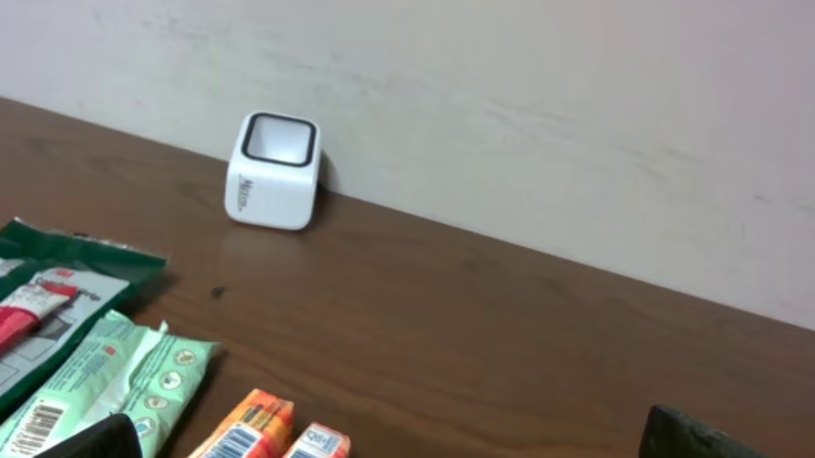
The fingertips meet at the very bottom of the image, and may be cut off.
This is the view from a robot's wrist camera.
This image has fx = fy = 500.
Query: Is the green packet @ (132,372) still farther away than 6.6 centimeters along the line the tool tip is pointing? (yes/no)
Result: yes
Query: Give me the side offset to the green packet @ (132,372), measured from the fingertips.
Result: The side-to-side move that centers the gripper on the green packet @ (132,372) is 14 centimeters to the left.
